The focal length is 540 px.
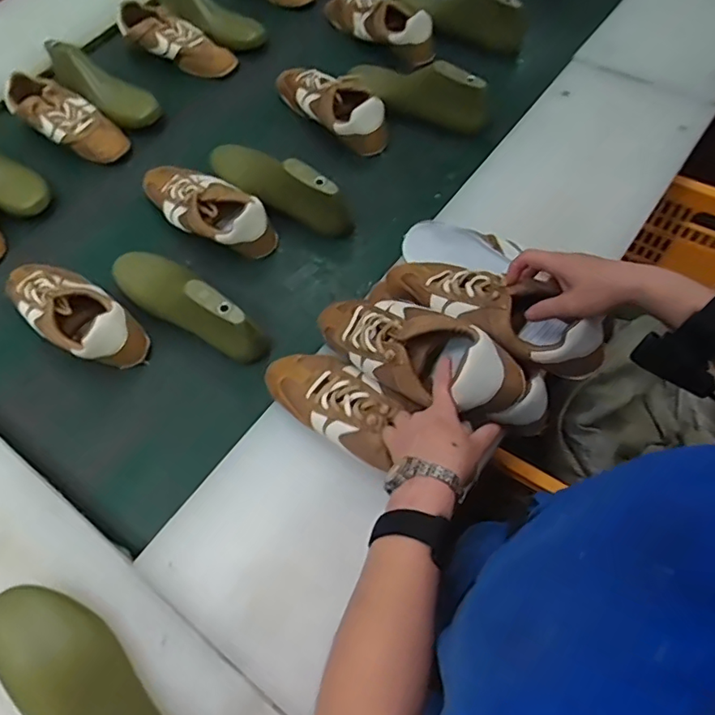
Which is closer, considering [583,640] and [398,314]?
[583,640]

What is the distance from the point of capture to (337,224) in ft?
2.656

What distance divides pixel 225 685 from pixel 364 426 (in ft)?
0.907

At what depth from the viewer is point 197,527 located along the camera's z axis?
23.48 inches

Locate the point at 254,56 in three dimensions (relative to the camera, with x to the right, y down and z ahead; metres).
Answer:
(-0.212, -0.624, 1.128)

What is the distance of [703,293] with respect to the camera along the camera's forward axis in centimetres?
45.2

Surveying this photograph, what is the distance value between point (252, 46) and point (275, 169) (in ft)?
1.657

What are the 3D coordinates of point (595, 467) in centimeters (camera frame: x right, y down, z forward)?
(29.4, 13.6, 67.3)

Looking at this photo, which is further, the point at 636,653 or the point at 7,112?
the point at 7,112

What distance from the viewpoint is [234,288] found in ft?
2.616

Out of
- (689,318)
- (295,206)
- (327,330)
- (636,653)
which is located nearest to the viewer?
(636,653)

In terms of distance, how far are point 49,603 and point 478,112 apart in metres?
0.876

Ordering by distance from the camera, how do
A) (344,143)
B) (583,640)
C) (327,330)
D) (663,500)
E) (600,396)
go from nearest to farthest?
(583,640)
(663,500)
(327,330)
(600,396)
(344,143)

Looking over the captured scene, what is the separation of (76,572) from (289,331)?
37.9 cm

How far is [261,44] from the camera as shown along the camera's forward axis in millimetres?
1117

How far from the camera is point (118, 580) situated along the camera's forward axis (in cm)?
57.1

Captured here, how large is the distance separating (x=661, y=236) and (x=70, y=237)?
1.049 metres

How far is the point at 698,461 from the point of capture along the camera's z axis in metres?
0.265

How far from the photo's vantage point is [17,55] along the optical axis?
114.8cm

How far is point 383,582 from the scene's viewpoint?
1.149ft

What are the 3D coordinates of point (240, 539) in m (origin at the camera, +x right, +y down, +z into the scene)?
(-0.124, 0.193, 0.577)

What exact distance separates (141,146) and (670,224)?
995mm

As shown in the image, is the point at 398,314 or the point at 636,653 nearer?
the point at 636,653
